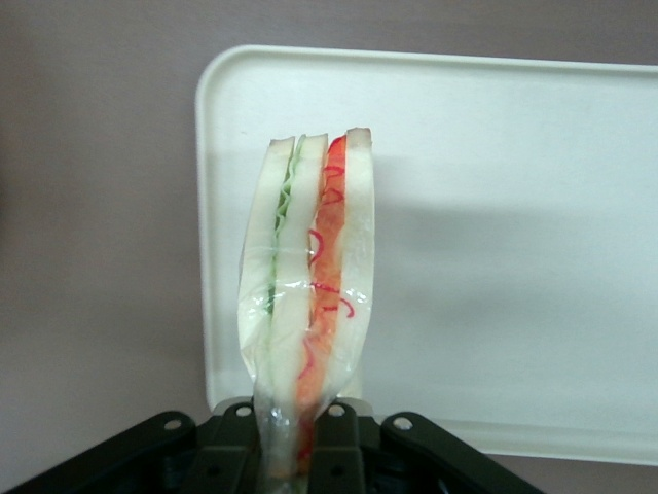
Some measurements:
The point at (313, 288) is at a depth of 5.4in.
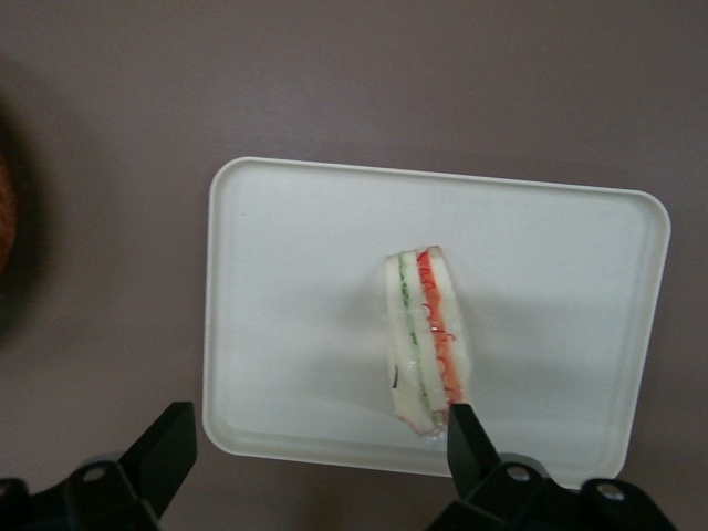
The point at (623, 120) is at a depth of 13.5in.
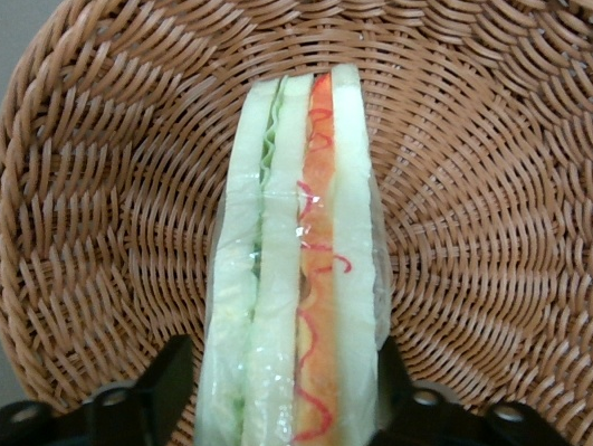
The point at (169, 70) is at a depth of 7.5in.
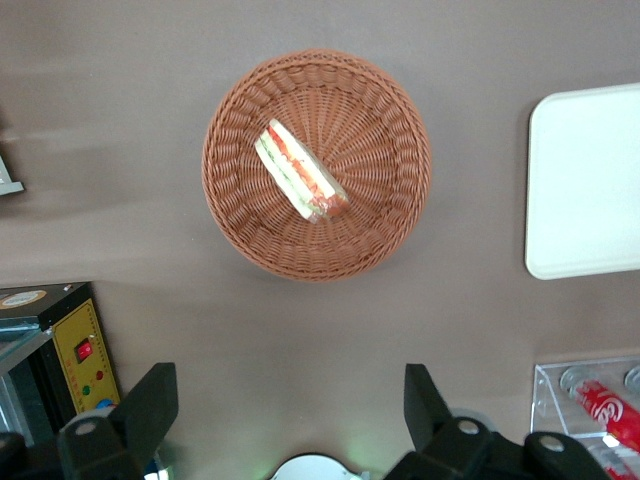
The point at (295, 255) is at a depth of 21.9in.
